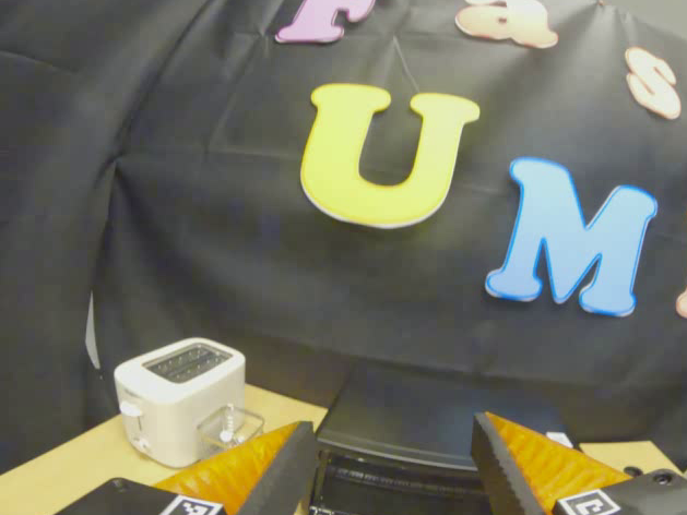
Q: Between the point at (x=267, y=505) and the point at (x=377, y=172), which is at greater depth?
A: It's the point at (x=377, y=172).
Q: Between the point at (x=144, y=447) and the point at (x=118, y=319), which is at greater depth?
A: It's the point at (x=118, y=319).
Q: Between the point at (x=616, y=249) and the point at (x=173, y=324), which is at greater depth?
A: It's the point at (x=173, y=324).
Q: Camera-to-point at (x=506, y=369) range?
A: I'd say 23.6 in.
